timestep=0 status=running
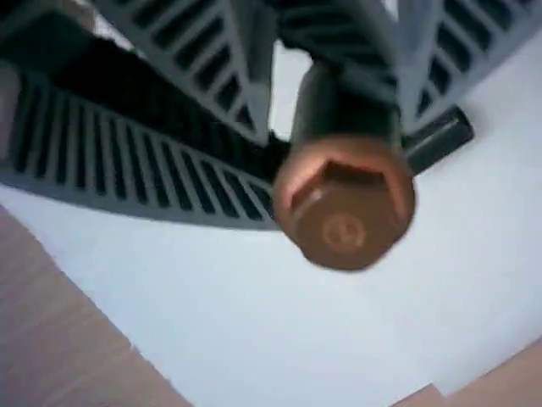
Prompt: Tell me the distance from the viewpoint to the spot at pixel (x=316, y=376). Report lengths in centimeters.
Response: I'd say 29.9 centimeters.

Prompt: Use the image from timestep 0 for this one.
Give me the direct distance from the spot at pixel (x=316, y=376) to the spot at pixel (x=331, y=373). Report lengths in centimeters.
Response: ~1.3 centimeters

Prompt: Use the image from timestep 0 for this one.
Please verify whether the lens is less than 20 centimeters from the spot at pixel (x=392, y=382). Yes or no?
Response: No

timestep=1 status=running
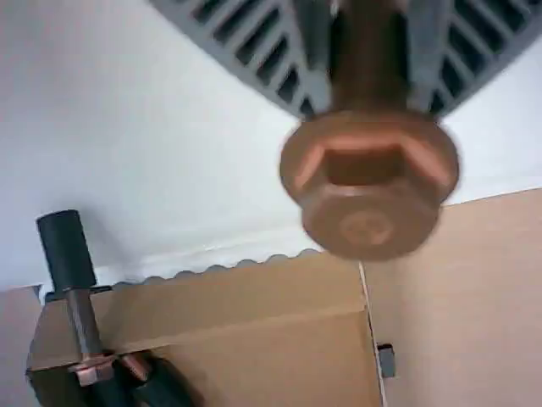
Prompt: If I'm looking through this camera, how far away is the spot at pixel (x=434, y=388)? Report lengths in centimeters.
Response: I'd estimate 26.6 centimeters.

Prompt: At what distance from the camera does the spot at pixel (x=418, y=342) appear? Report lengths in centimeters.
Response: 26.3 centimeters.

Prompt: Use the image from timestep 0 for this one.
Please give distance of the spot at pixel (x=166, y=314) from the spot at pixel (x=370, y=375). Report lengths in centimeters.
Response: About 16.7 centimeters apart.

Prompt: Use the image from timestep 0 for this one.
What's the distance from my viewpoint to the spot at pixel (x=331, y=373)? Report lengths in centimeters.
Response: The camera is 30.1 centimeters from the spot at pixel (x=331, y=373).

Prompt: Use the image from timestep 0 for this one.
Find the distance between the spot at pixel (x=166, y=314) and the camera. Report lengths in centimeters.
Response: Roughly 29.5 centimeters.

